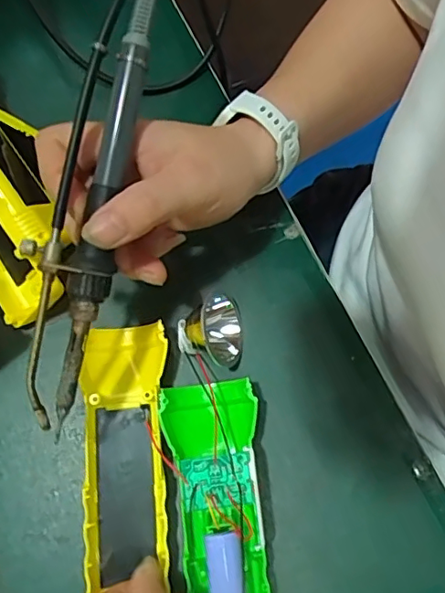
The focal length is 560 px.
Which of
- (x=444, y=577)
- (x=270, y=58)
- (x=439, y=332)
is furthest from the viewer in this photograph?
(x=270, y=58)

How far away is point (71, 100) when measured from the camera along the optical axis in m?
0.399

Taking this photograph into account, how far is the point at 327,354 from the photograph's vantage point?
13.16 inches

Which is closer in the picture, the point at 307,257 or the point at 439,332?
the point at 439,332

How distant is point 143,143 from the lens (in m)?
0.266

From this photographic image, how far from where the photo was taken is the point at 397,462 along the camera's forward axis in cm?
31.9

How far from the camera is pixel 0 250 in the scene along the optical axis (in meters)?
0.357

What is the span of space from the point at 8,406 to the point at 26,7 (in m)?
0.286

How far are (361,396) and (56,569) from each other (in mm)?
196

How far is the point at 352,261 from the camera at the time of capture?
0.431 m

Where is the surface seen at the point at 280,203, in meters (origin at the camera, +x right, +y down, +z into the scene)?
(0.038, -0.060, 0.356)

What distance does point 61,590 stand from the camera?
0.305 m

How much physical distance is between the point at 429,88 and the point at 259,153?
91mm

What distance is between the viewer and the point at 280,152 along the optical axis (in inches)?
12.12

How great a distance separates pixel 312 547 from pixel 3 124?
30.3 centimetres

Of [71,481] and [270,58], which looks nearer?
[71,481]

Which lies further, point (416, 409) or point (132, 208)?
point (416, 409)

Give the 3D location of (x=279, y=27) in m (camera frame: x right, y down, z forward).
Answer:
(0.083, -0.395, 0.809)

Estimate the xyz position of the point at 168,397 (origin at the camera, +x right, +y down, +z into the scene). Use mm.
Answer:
(-30, 56, 315)

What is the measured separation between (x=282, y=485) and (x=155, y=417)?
8.2 centimetres

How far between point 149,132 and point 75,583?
0.792 ft

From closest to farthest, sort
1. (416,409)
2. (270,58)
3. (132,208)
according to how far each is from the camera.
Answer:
(132,208)
(416,409)
(270,58)

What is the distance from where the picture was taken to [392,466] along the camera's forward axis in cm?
31.9
